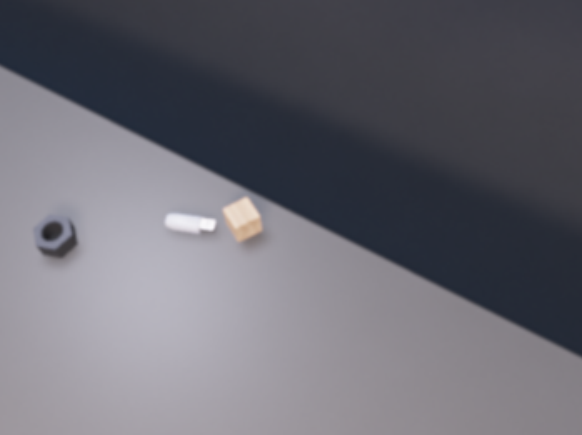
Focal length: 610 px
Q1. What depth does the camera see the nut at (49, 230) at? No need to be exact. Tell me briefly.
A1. Looks like 0.51 meters.

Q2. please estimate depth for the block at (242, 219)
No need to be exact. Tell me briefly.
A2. 0.49 meters, roughly.

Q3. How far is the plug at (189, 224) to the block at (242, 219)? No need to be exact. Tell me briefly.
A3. Close to 0.05 meters.

